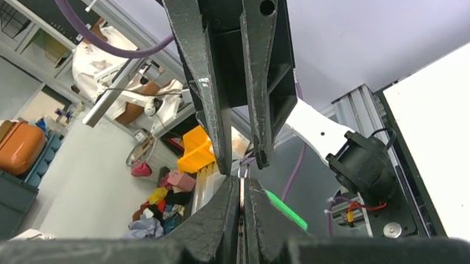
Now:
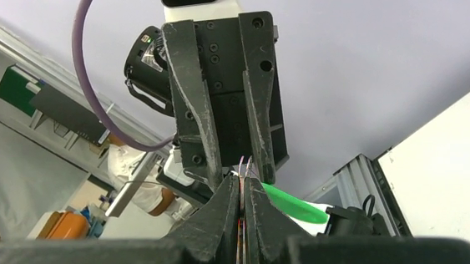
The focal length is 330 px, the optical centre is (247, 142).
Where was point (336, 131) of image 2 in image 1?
[346, 56]
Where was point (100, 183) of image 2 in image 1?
[56, 95]
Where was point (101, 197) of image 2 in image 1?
[57, 111]
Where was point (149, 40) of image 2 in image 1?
out of view
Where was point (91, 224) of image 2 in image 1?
[47, 137]
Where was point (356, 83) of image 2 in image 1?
[381, 4]
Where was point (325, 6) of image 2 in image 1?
out of view
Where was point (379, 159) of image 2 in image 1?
[384, 91]
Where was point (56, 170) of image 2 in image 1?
[4, 75]
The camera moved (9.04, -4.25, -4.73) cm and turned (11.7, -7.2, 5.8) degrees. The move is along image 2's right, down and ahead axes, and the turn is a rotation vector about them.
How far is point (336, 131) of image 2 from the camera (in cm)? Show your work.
Match in image 1: (346, 56)
Lens distortion: small
With the camera's turn undone = (346, 56) rotated by (-11.7, 7.2, -5.8) degrees = (383, 111)
Parallax in x = 383 - 336 = 47 px
Pixels from centre = 383 - 247 = 136 px
Depth = (focal length * move right - pixels from centre * move ahead) / parallax = (330 * 9.04 - 136 * (-4.73)) / 47 = (2983.2 - (-643.28)) / 47 = 3626.48 / 47 = 77.2 cm
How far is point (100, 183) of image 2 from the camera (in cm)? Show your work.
Match in image 1: (56, 95)
Lens distortion: small
With the camera's turn undone = (56, 95) rotated by (-11.7, 7.2, -5.8) degrees = (108, 180)
Parallax in x = 108 - 100 = 8 px, too small to triangulate
Depth by eye: about 325.7 cm
